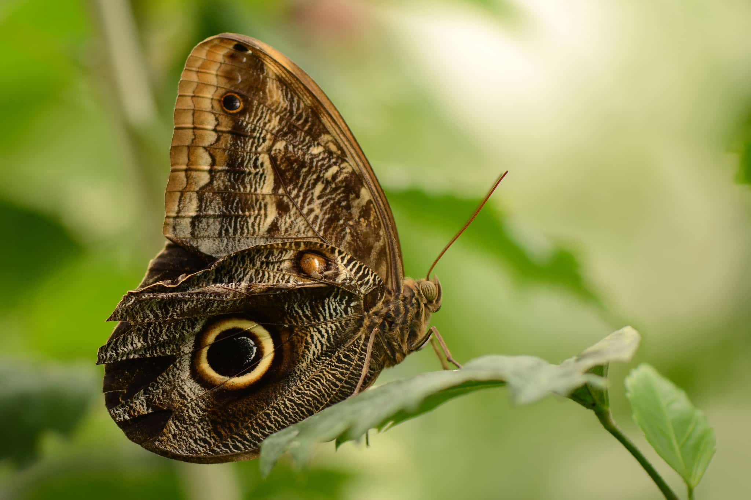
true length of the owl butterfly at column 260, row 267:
3.9in
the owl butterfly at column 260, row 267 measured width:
2.7in
